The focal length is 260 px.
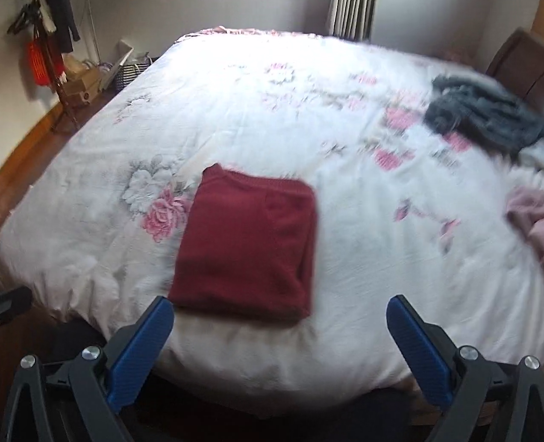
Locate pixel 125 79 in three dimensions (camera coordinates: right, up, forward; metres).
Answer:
(-1.292, 1.247, 1.787)

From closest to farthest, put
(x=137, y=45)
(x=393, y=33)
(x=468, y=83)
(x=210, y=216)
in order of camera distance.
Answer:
(x=210, y=216), (x=468, y=83), (x=393, y=33), (x=137, y=45)

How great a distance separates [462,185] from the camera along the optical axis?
22.21 inches

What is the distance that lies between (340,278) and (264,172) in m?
0.296

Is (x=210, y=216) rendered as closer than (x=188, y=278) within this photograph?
No

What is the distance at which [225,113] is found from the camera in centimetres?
75.4

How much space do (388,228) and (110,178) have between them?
66.2 cm

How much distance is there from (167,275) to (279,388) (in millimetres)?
267

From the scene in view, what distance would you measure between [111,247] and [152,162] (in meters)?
0.249

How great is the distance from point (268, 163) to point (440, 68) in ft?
4.180

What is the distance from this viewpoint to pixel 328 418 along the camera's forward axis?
0.341m

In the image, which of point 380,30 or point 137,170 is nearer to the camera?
point 137,170

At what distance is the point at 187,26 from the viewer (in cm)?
168.3

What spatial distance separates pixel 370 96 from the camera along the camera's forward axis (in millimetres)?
834

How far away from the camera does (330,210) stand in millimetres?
521

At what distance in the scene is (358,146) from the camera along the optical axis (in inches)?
25.82

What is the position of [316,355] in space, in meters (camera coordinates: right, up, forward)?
(0.068, -0.206, 0.360)

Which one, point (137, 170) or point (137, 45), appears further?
point (137, 45)

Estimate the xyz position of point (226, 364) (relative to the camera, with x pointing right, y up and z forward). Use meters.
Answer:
(-0.072, -0.221, 0.357)

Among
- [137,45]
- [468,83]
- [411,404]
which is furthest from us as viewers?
[137,45]

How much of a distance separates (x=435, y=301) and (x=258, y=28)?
2.157 meters

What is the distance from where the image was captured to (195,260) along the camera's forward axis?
16.99 inches

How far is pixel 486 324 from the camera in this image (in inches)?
14.04
